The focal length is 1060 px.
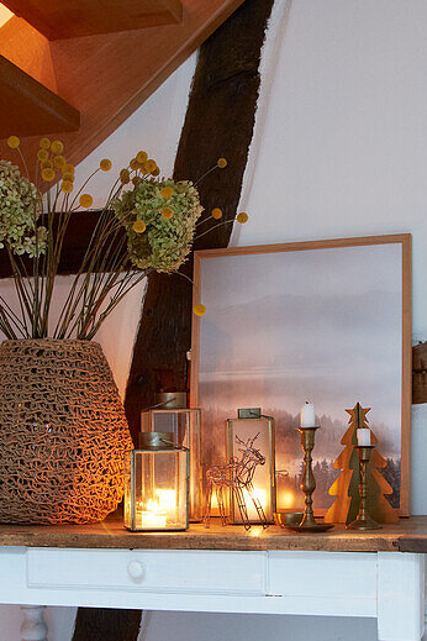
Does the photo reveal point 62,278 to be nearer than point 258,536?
No

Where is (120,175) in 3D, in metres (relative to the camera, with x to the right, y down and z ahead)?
(-0.20, -0.30, 2.27)

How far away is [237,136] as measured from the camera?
7.81ft

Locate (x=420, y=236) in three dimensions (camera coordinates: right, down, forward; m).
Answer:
(0.43, -0.17, 2.22)

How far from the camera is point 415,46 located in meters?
2.28

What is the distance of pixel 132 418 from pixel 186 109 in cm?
70

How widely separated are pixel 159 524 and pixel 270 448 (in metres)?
0.32

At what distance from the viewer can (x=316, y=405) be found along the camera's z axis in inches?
87.3

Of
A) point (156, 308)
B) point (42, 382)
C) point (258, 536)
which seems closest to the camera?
point (258, 536)

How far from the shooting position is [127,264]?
2.41m

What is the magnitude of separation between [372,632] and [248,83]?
1217mm

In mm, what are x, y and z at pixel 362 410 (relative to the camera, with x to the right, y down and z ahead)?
(300, 182, 2123)

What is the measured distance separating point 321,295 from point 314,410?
26 cm

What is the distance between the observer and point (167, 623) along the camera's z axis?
7.51ft

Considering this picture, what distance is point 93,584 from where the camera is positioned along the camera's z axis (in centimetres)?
180

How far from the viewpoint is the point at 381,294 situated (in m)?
2.21

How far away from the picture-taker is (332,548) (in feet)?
5.40

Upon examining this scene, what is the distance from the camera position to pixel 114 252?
95.6 inches

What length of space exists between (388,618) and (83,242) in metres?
1.19

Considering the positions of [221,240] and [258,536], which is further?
[221,240]

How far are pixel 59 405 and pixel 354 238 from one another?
27.9 inches

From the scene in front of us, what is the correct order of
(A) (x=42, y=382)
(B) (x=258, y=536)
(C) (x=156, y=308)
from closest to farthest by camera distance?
(B) (x=258, y=536), (A) (x=42, y=382), (C) (x=156, y=308)
